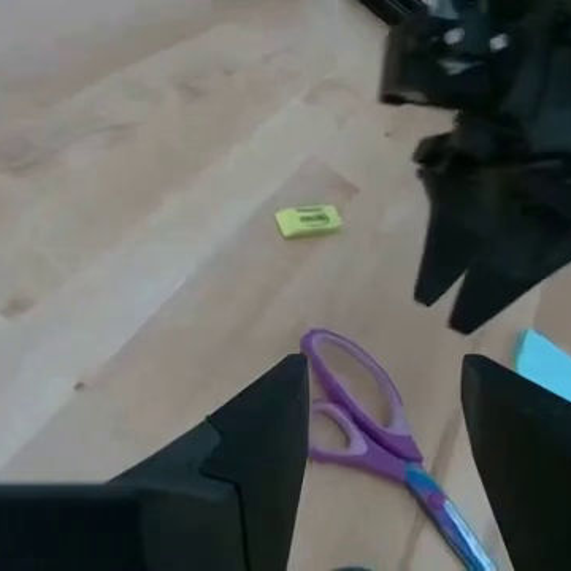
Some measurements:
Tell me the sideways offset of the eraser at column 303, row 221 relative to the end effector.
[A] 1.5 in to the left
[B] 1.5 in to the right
[A]
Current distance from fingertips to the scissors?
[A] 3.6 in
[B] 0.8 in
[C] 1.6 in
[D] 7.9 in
[D]
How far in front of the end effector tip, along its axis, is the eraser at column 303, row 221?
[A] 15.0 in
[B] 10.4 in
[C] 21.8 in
[B]
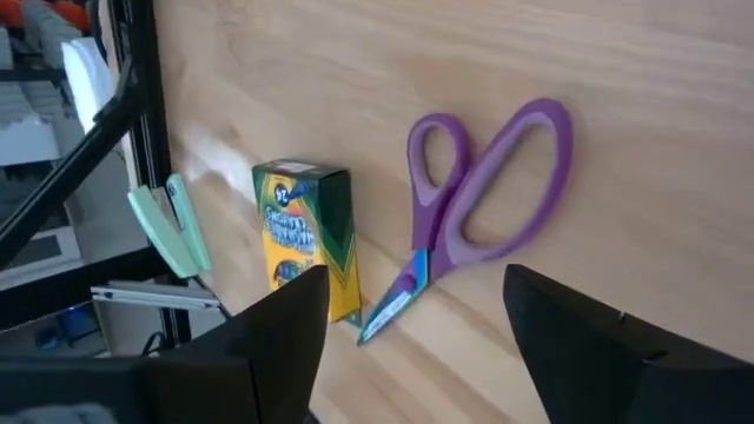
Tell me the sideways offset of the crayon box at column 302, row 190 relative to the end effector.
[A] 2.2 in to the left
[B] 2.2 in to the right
[A]
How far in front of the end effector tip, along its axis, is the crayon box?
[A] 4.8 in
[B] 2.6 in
[A]
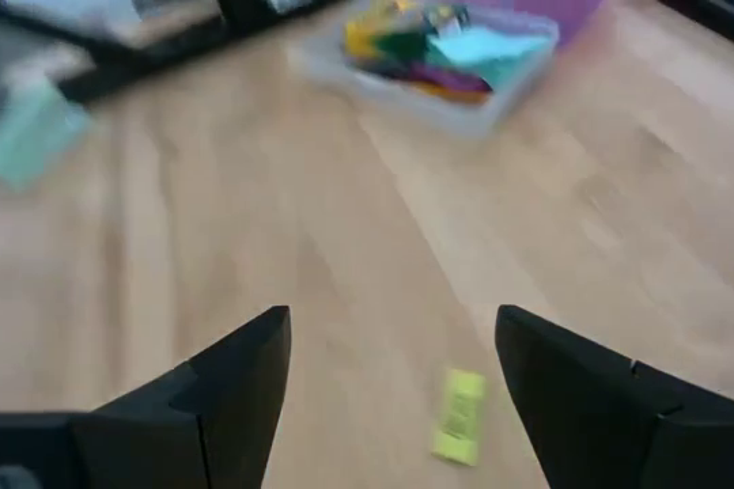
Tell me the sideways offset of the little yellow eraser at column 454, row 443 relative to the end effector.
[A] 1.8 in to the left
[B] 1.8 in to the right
[B]
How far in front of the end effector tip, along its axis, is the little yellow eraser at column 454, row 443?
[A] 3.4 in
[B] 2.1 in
[A]
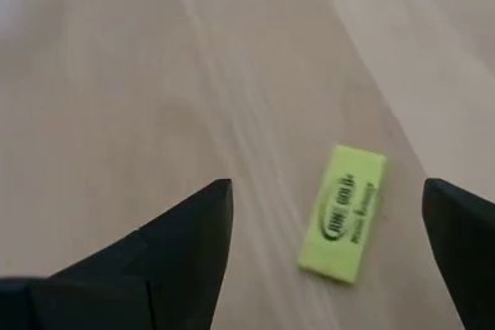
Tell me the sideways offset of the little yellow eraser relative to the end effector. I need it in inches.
0.3 in to the right.
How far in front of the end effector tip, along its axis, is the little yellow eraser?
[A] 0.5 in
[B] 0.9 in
[B]
